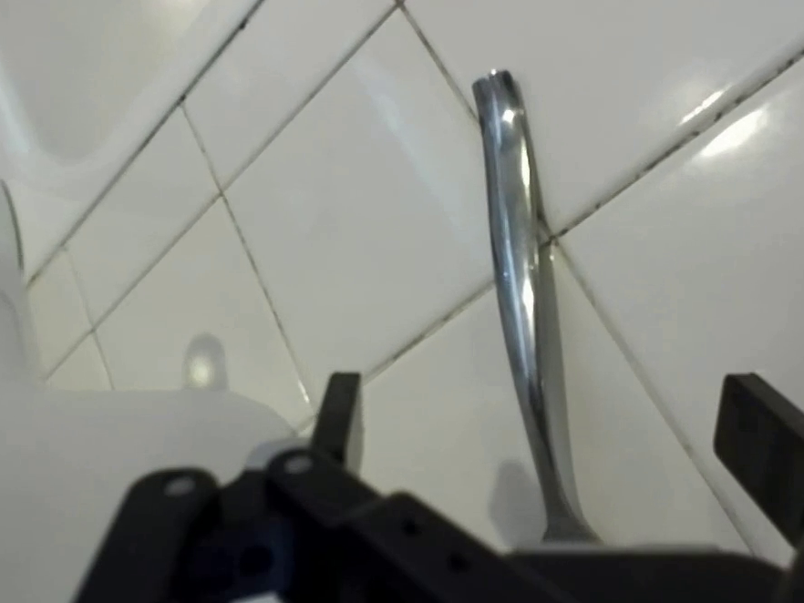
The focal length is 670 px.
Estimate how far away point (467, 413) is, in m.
0.220
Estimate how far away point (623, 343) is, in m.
0.193
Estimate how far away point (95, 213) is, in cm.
34.5
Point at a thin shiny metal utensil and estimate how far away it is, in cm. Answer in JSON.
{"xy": [526, 291], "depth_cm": 20.4}
